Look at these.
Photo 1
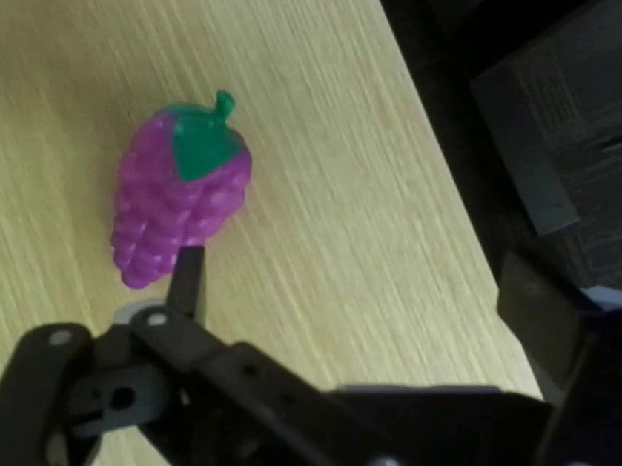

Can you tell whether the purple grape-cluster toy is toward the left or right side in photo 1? left
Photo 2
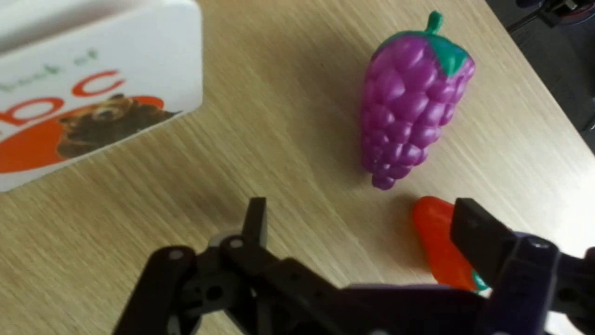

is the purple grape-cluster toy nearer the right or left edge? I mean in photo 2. right
